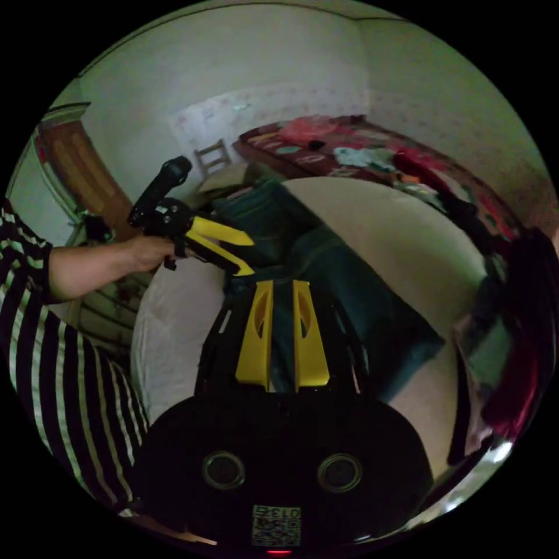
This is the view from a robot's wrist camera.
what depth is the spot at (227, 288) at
0.344 meters
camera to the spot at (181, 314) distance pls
0.367 meters
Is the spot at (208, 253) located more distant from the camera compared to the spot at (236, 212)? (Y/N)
N
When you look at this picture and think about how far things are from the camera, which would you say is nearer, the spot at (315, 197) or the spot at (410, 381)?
The spot at (410, 381)
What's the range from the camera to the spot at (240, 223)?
0.433 meters
